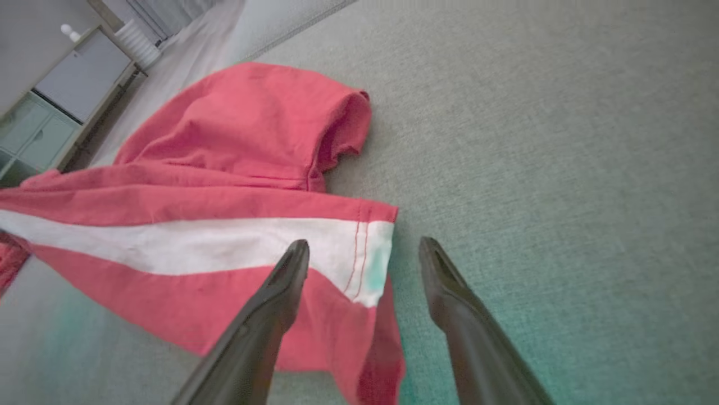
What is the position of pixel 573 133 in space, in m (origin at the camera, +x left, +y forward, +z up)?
(-0.106, 0.135, 0.046)

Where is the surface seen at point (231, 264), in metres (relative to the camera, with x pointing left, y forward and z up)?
(0.075, 0.161, -0.023)

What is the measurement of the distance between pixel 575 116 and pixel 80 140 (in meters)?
3.115

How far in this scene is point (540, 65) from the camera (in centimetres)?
16.2

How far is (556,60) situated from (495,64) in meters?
0.034

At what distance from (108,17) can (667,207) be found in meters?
3.802

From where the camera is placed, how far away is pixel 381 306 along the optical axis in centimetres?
12.2

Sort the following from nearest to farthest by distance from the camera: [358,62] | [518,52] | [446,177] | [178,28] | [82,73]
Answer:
[446,177], [518,52], [358,62], [82,73], [178,28]

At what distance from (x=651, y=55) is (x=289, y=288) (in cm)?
21.5

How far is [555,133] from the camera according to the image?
5.48 inches

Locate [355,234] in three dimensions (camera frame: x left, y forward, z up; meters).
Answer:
(0.002, 0.136, -0.005)

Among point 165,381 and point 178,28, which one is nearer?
point 165,381

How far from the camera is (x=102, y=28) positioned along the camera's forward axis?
2.141m

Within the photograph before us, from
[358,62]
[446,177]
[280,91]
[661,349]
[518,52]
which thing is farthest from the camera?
[358,62]

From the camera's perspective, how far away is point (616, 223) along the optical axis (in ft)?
0.367

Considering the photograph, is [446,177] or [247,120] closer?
[446,177]

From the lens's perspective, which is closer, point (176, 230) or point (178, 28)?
point (176, 230)

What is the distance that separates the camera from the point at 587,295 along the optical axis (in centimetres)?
10.6

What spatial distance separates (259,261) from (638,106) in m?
0.210

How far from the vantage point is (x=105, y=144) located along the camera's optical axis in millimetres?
1920

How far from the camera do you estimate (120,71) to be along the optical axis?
2212 mm

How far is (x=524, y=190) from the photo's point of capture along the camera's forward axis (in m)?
0.133

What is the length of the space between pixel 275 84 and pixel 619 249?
227mm
